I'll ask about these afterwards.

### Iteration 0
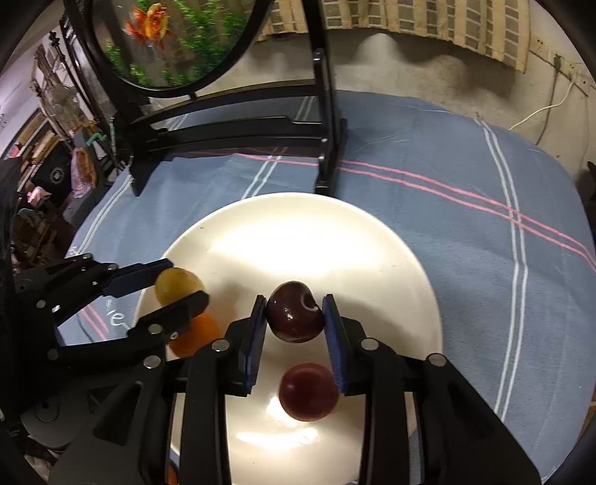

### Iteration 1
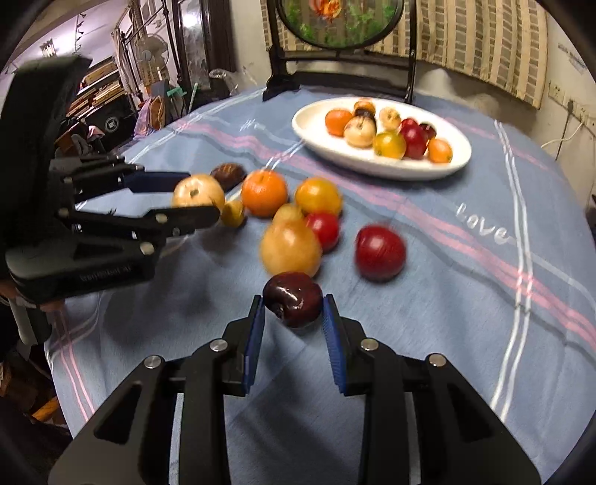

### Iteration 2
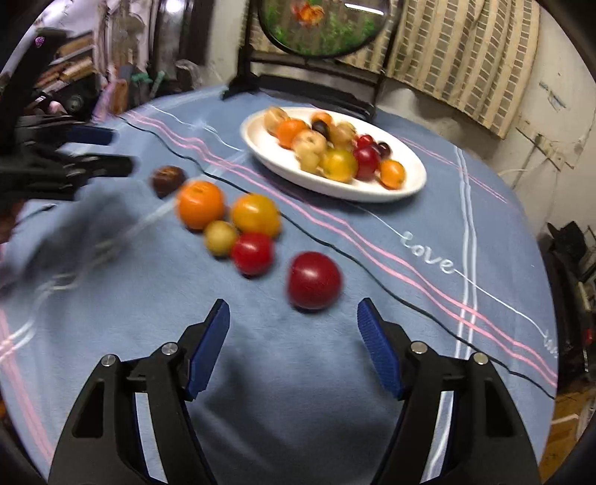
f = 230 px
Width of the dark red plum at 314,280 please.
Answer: 3.5 cm
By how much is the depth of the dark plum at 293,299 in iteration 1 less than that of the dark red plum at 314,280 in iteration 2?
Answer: 2.8 cm
